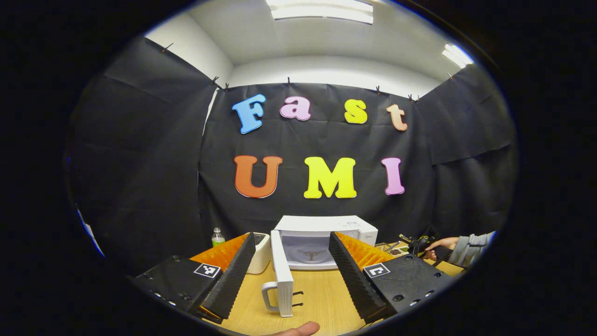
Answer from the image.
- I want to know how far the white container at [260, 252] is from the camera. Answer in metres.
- 0.462 metres
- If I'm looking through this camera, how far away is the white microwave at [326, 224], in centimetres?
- 59.1 centimetres
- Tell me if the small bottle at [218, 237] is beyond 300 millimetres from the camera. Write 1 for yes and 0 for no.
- 1
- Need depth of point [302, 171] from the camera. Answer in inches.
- 35.6 inches
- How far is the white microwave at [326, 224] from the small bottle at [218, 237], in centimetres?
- 46.3 centimetres
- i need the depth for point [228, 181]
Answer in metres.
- 0.850 metres
